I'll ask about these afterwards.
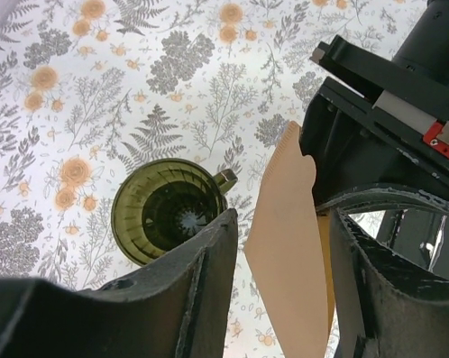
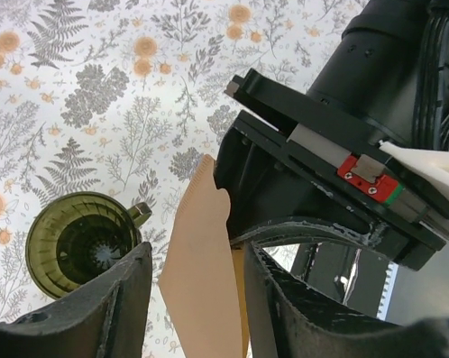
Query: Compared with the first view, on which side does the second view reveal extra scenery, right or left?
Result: Right.
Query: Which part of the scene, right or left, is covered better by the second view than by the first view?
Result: Right.
